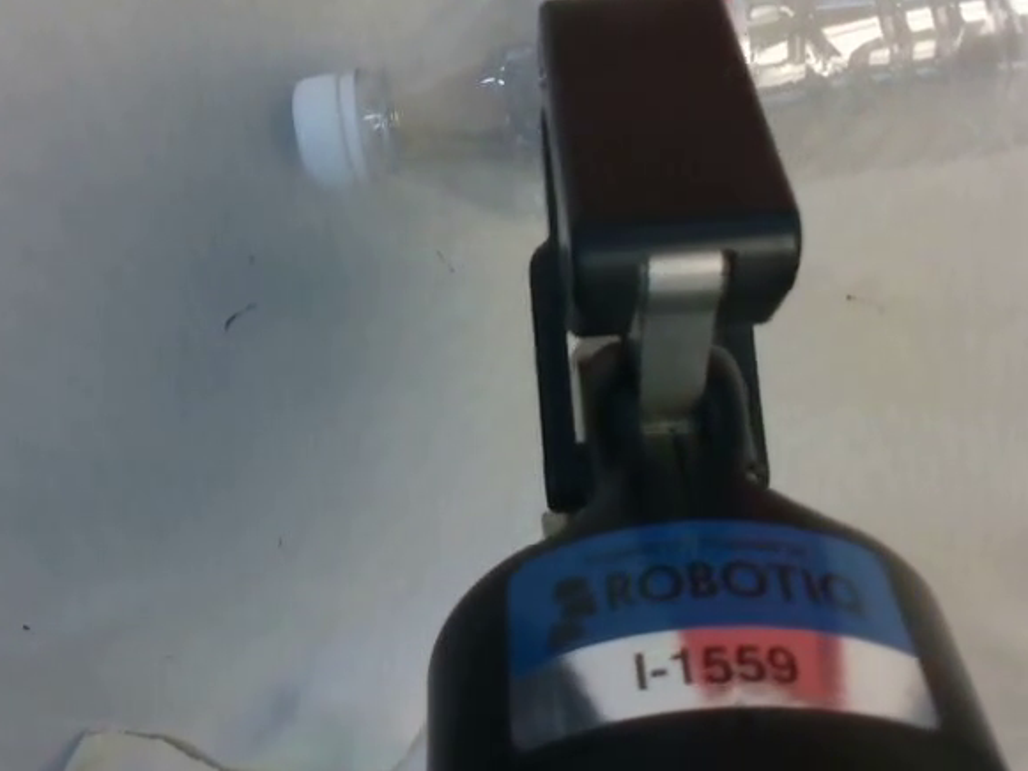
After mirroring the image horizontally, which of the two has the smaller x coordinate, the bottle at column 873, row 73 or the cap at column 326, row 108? the bottle
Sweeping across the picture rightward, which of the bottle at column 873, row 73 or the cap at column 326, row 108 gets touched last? the bottle
